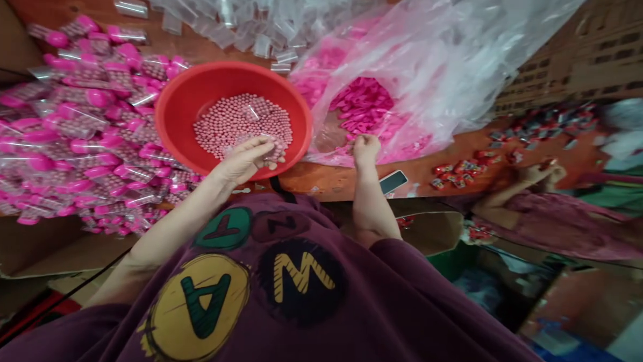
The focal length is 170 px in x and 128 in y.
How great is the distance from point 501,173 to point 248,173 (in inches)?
47.79

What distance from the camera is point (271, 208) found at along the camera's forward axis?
305 mm

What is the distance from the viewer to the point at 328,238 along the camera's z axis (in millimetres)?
246

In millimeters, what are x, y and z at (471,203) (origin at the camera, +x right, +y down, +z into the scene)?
(753, 150, 1049)

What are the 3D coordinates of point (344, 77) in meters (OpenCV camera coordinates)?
(0.043, -0.258, 0.319)

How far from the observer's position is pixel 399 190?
75.4 centimetres

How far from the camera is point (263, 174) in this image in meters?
0.409

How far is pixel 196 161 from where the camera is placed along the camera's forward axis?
1.118ft

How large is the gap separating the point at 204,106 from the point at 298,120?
0.237 meters

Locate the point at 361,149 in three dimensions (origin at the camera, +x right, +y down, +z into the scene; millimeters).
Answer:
(96, -104, 444)

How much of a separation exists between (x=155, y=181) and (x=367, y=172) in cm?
55.8

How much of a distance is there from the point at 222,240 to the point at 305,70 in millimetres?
513

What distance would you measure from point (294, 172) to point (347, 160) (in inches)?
6.93

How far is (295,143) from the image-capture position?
453 millimetres

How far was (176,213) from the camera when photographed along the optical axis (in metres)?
0.238

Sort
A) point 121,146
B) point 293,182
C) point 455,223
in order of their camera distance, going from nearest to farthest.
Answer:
point 121,146 → point 293,182 → point 455,223

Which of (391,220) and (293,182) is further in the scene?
(293,182)

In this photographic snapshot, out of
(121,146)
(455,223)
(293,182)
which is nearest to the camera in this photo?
(121,146)

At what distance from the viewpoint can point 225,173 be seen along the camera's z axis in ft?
0.837

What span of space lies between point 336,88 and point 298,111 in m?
0.111

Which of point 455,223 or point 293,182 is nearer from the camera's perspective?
point 293,182

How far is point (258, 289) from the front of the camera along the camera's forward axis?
0.145 meters

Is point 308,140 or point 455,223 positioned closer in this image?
point 308,140
